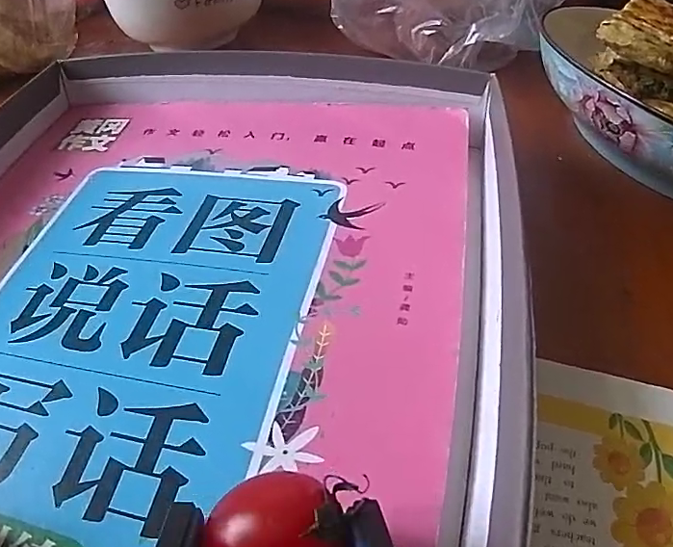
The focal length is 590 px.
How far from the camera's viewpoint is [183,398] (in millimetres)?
158

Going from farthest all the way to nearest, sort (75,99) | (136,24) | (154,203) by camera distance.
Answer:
(136,24) > (75,99) > (154,203)

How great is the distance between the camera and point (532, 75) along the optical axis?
0.347m

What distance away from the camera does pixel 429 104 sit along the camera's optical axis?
26.6 cm

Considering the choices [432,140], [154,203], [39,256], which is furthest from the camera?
[432,140]

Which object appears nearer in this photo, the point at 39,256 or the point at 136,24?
the point at 39,256

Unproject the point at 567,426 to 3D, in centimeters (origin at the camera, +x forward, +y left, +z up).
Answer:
(16.5, -7.1, -4.4)

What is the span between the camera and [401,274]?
0.641ft

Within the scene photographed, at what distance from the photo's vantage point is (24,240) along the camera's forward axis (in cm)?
21.5

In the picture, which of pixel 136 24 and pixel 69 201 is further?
pixel 136 24

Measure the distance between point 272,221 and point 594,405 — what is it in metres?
0.129

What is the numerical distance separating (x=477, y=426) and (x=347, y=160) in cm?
13.4

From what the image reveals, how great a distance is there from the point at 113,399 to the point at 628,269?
0.196 m

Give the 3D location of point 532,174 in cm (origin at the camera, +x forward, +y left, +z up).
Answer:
(26.5, -9.2, 4.8)

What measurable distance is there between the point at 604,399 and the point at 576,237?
82 millimetres

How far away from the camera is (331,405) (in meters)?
0.157

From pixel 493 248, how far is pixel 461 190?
0.044 metres

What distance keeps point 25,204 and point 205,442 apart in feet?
0.503

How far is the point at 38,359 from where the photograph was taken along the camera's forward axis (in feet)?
0.551

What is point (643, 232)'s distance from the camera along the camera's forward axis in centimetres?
23.7

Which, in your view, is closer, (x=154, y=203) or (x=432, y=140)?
(x=154, y=203)

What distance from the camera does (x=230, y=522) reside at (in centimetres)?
10.4

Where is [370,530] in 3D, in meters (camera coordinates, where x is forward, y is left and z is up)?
(0.102, -0.007, -0.047)
